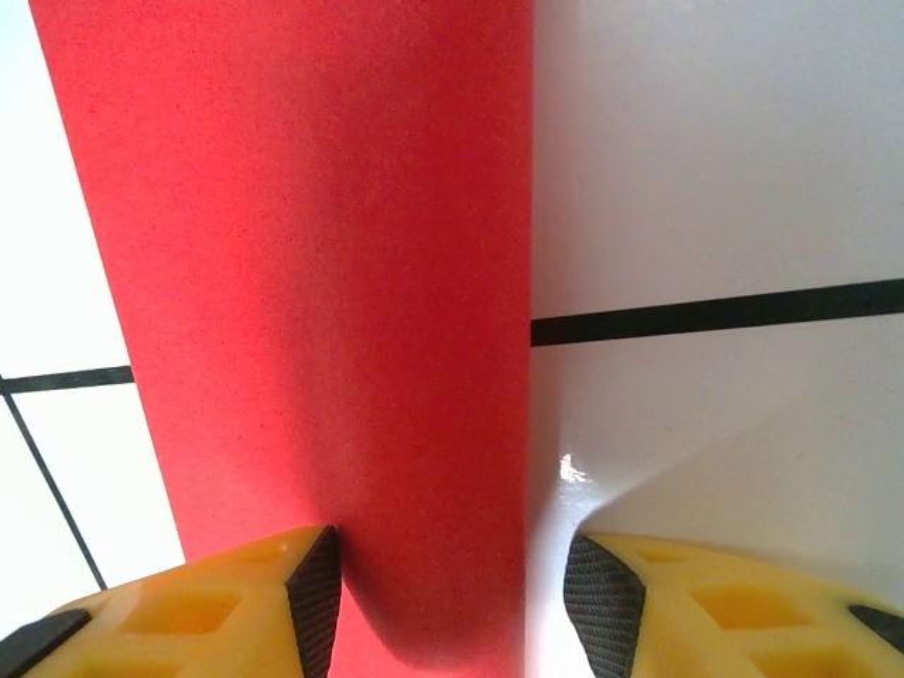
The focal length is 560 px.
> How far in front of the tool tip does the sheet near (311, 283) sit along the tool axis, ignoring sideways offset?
Roughly 0.014 metres
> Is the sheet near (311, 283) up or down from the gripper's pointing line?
Up
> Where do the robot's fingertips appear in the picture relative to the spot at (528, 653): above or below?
Above
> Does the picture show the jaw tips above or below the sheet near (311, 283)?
Below
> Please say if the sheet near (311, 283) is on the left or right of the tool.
Left
